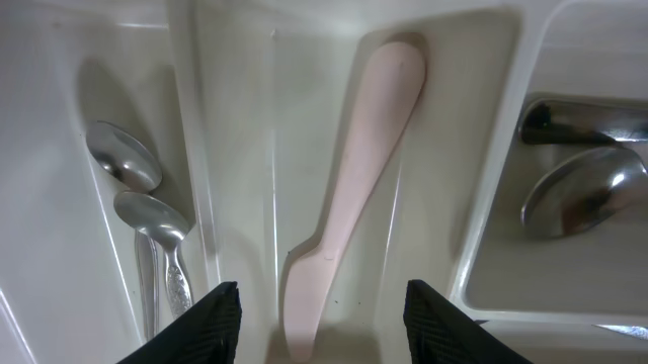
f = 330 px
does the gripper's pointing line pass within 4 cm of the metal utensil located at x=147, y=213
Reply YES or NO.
NO.

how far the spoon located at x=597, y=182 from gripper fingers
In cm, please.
11.4 cm.

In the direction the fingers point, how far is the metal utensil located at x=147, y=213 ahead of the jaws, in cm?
5.4 cm.

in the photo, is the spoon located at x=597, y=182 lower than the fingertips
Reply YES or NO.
NO.

